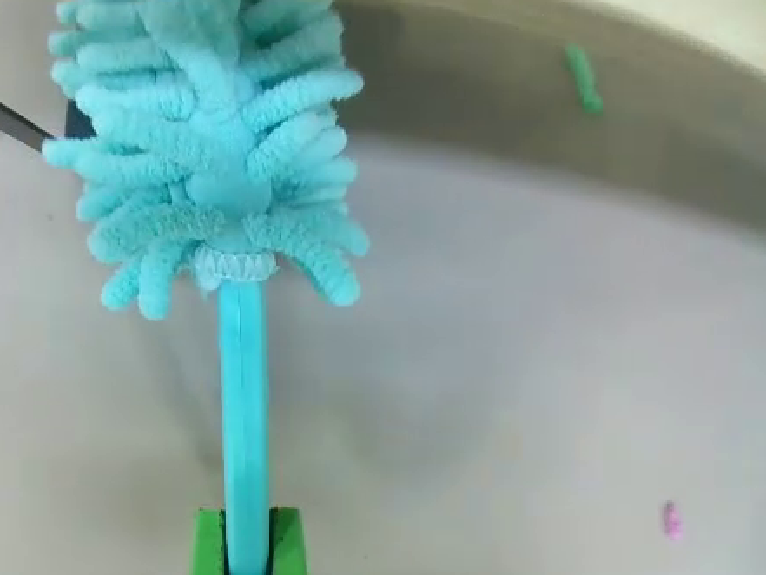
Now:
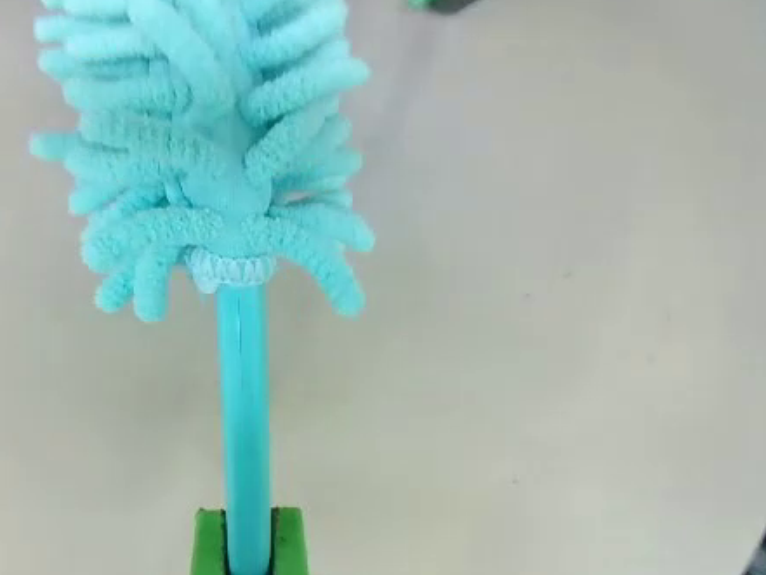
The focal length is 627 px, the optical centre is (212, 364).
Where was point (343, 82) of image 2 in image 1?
moved
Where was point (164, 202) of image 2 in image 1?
moved
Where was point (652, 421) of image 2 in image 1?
out of view
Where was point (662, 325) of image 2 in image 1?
out of view
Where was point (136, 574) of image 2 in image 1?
out of view
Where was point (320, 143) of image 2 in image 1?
moved
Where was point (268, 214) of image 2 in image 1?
moved
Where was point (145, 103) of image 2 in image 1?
moved
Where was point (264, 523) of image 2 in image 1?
moved
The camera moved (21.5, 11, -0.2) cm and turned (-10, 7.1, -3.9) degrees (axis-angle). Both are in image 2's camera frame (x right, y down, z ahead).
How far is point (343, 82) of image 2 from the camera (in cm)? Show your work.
Same point in image 1: it moved, so can't triangulate
Depth by eye ≈ 11.0 cm
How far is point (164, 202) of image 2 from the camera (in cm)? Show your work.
Same point in image 1: it moved, so can't triangulate
Depth by eye ≈ 11.7 cm
